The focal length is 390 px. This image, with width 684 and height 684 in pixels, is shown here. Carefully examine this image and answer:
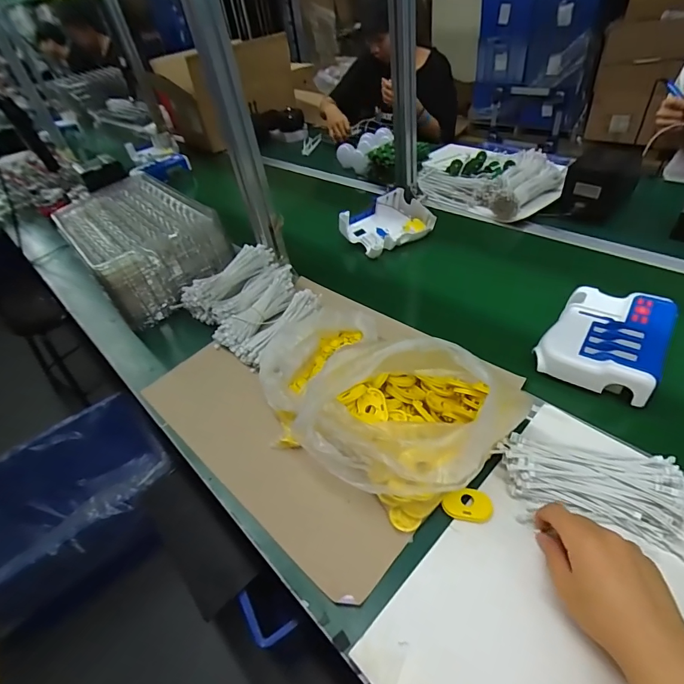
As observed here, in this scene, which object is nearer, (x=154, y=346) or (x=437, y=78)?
(x=154, y=346)

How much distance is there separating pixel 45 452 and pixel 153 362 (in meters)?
0.66

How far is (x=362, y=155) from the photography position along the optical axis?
1.19 m

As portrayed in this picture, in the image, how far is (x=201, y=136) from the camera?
1.60 meters

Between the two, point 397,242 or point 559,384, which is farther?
point 397,242

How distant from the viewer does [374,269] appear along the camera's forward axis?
88.0 centimetres

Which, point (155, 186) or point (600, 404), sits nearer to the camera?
point (600, 404)

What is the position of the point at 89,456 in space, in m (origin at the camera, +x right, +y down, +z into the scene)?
(-0.813, 0.369, 1.271)

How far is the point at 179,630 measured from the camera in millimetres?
1080

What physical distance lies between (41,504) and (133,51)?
1852 millimetres

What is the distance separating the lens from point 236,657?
111.5 cm

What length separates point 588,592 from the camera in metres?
0.33

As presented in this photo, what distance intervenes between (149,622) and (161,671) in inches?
5.14

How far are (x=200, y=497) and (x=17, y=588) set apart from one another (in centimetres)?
41.6

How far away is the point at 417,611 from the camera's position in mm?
392

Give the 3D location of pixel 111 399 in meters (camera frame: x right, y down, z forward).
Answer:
(-0.733, 0.183, 1.253)

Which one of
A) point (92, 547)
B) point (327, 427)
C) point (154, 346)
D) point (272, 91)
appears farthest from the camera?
point (272, 91)

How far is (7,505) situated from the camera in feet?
3.72

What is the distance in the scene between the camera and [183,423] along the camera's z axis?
2.382 feet

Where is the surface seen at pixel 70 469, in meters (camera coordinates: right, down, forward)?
(-0.859, 0.401, 1.244)

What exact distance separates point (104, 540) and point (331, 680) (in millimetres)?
750

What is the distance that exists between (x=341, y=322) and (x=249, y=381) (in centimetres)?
25.2

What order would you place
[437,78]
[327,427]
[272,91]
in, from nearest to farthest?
[327,427]
[437,78]
[272,91]
